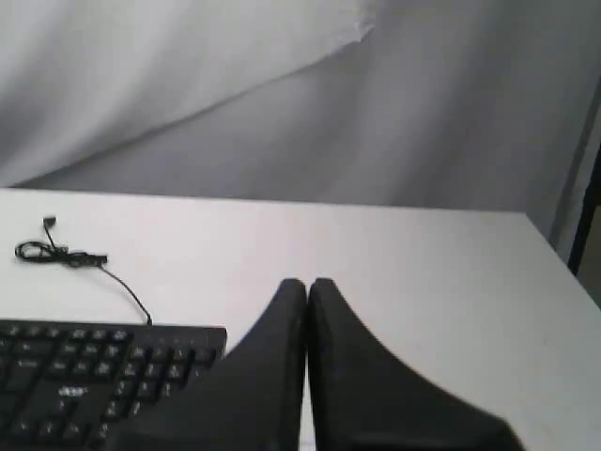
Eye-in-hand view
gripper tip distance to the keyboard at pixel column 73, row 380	350 mm
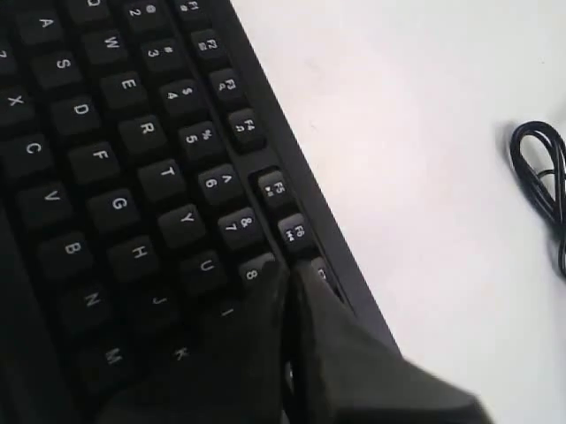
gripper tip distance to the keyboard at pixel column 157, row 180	72 mm
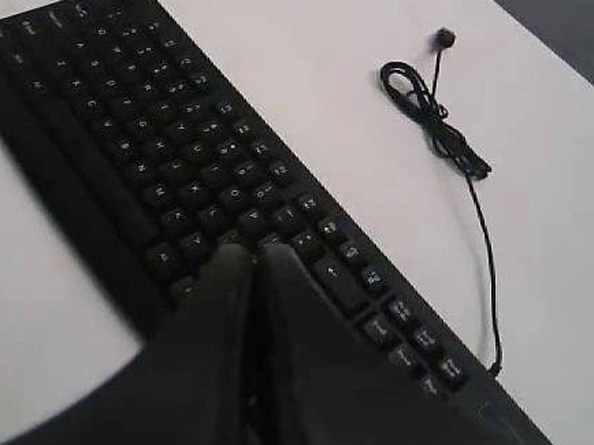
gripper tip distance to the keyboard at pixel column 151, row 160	293 mm
